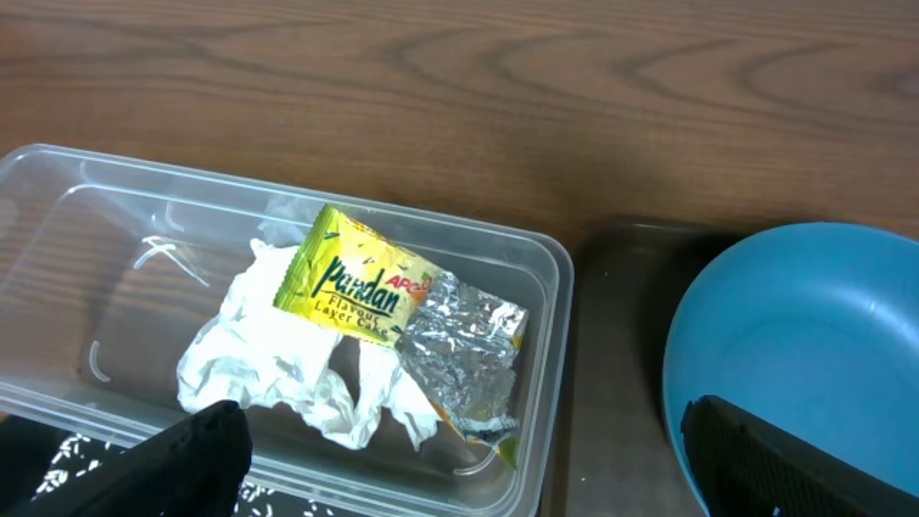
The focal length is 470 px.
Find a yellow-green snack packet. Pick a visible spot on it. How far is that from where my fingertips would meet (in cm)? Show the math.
Where the fingertips would meet: at (458, 424), depth ≈ 9.5 cm
Yellow-green snack packet: at (355, 286), depth ≈ 24.1 cm
Forward = object depth − fingertip depth = 24.1 − 9.5 = 14.6 cm
Right of the fingertips ≈ -5.5 cm
Down from the fingertips ≈ -2.0 cm
Total distance = √(forward² + right² + down²) = √(14.6² + (-5.5)² + (-2.0)²) = 15.7 cm
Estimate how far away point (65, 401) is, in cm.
30.1
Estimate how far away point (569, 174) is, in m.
0.35
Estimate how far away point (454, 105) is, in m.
0.38
